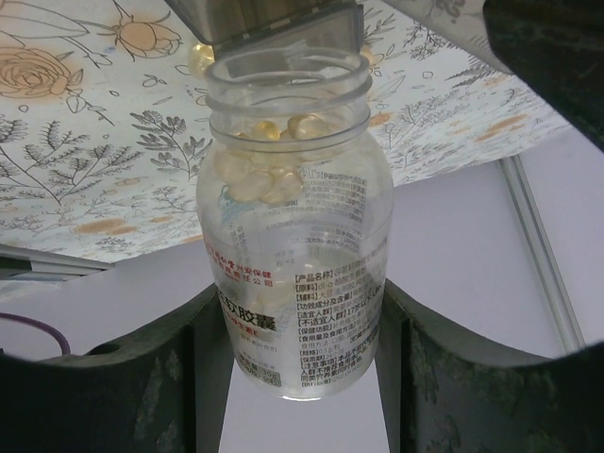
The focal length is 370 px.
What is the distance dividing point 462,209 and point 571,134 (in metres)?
0.202

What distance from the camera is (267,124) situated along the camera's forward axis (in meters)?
0.069

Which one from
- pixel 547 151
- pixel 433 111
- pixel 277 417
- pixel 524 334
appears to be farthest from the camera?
pixel 524 334

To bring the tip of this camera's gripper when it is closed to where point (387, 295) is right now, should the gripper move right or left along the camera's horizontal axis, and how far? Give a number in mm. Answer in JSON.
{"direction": "right", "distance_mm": 27}

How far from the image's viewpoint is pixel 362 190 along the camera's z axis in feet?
0.256

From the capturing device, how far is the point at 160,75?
132mm

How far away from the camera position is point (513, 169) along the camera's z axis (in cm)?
70.2

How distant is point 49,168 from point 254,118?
6.25 inches

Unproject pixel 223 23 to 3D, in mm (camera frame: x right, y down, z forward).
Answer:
(-19, -47, 84)

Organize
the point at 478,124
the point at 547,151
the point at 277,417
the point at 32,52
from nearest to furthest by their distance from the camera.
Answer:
the point at 32,52 → the point at 478,124 → the point at 277,417 → the point at 547,151

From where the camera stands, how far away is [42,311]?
54.8 centimetres

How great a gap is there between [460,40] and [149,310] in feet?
1.950

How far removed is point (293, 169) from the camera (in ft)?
0.236

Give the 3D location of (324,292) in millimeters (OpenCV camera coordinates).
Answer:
(4, 14, 83)

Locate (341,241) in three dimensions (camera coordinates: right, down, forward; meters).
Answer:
(0.008, 0.002, 0.079)

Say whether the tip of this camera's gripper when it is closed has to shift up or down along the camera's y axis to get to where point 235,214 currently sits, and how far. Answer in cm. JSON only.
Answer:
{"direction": "up", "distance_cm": 2.3}

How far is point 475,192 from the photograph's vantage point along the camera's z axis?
695 mm

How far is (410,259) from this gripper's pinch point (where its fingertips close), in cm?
54.2

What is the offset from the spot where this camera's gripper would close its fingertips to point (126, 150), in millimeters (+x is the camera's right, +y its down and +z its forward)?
(-88, -60, 35)

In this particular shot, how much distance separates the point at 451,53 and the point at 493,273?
0.598 metres

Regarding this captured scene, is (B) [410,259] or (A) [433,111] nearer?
(A) [433,111]

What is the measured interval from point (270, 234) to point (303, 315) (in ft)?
0.075

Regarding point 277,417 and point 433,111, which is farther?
point 277,417

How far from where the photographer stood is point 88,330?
55.9cm

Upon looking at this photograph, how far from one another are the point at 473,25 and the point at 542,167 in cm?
71.2

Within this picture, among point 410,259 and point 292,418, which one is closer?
point 292,418

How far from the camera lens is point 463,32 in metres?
0.069
